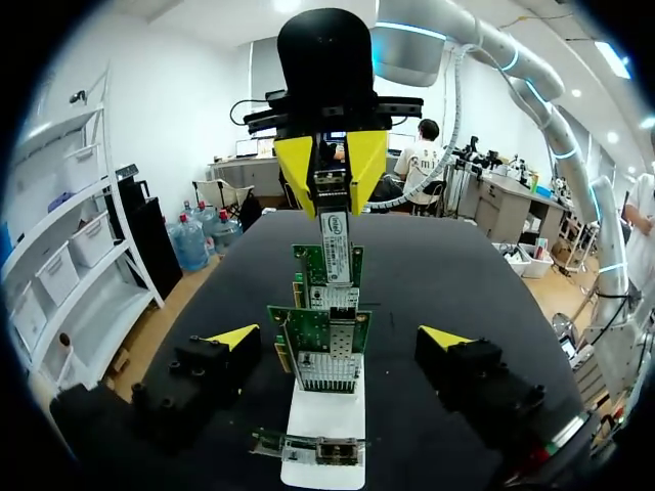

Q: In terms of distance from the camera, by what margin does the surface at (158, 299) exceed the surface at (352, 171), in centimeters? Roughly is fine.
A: around 104 centimetres
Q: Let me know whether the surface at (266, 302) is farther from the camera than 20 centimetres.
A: yep
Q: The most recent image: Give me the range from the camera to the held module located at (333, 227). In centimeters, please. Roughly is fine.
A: around 10 centimetres
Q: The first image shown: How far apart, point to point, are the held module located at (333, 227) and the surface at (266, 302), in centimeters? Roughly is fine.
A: around 27 centimetres
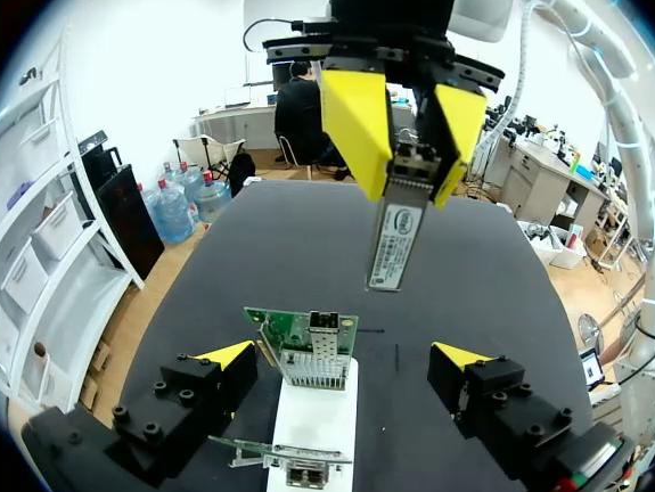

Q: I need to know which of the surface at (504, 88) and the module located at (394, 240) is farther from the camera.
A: the surface at (504, 88)
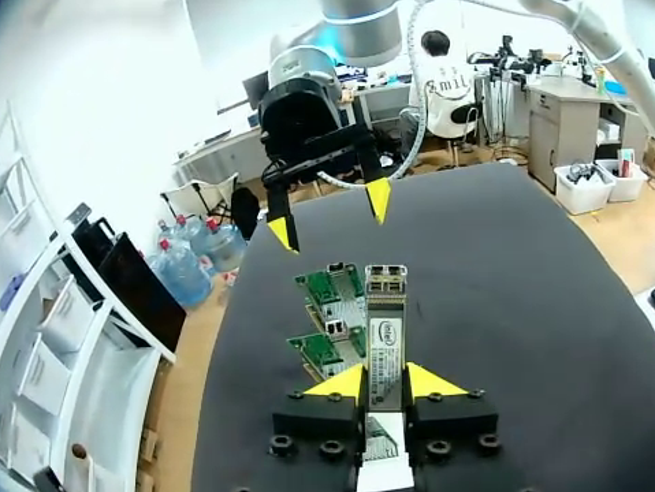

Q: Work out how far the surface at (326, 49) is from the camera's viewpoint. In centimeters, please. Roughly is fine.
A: around 34 centimetres
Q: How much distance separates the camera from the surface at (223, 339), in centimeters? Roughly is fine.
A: around 46 centimetres
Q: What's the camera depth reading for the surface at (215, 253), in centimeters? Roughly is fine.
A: around 163 centimetres
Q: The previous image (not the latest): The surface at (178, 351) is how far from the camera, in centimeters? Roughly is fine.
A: around 25 centimetres
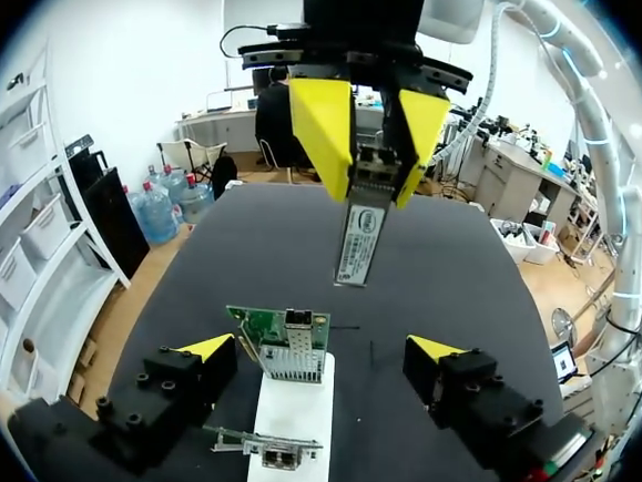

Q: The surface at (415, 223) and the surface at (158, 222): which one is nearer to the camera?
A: the surface at (415, 223)
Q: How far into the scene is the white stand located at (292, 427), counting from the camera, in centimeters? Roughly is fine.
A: around 18 centimetres
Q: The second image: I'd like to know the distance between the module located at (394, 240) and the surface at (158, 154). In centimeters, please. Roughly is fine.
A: around 239 centimetres
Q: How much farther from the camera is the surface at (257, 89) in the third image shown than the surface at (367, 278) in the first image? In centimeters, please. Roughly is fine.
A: 203 centimetres
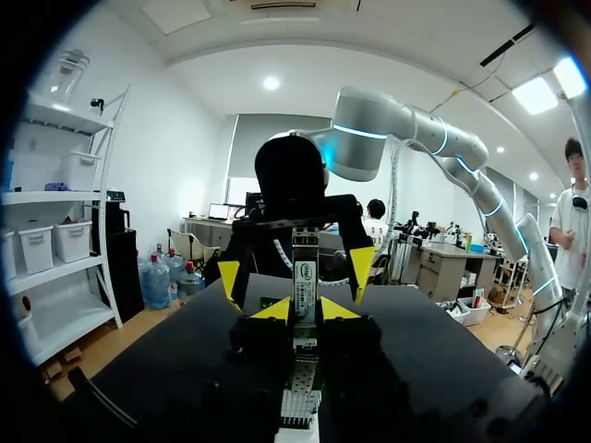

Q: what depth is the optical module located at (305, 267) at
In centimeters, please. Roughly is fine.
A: around 11 centimetres
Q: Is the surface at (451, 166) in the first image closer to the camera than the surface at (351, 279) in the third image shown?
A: nope
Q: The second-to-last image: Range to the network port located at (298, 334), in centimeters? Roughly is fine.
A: around 13 centimetres
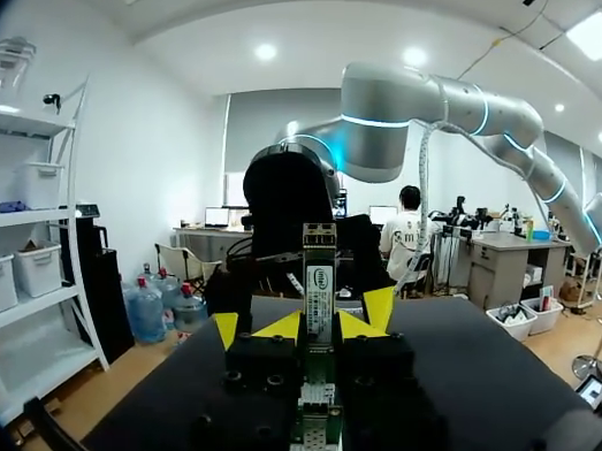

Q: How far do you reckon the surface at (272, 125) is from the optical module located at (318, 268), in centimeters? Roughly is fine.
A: around 323 centimetres
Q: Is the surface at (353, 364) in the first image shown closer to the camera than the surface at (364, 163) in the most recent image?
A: yep
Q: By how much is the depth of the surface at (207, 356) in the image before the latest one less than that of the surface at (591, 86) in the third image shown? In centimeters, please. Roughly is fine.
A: 110 centimetres
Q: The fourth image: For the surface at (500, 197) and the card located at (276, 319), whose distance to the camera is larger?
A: the surface at (500, 197)
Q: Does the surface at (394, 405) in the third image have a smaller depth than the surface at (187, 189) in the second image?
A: yep
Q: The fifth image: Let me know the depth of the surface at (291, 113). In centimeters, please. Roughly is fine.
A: around 287 centimetres
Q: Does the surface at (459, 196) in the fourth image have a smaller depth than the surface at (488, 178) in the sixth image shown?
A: yep
